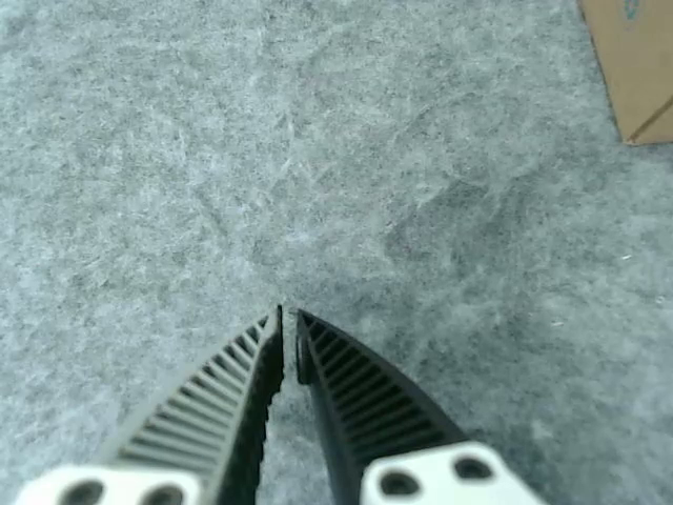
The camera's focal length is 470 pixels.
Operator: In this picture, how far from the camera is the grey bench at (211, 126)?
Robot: The camera sees the grey bench at (211, 126) at a depth of 17.5 cm.
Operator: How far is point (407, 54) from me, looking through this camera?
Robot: The camera is separated from point (407, 54) by 18.2 cm.
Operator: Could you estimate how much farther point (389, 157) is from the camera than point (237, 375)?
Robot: The distance from the camera to point (389, 157) minus the distance to point (237, 375) comes out to 6.5 cm.
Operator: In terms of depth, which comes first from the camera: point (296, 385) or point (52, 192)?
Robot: Point (296, 385) and point (52, 192) differ in depth, and the closer of them is point (296, 385).
